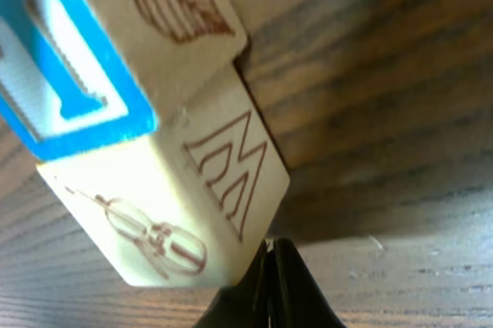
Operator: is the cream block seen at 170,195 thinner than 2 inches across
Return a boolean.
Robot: true
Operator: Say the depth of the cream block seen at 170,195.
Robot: About 59 millimeters from the camera.
